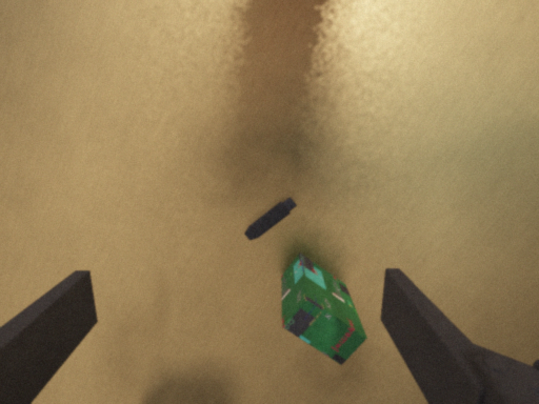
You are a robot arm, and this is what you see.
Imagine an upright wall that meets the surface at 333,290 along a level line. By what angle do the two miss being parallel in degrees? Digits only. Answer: 0
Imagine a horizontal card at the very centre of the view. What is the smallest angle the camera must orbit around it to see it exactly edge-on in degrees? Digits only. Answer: 76
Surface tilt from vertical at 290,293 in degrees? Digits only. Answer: 0
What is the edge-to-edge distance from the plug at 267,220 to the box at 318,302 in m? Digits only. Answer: 0.03
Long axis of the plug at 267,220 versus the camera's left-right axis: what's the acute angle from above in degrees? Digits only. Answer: 39
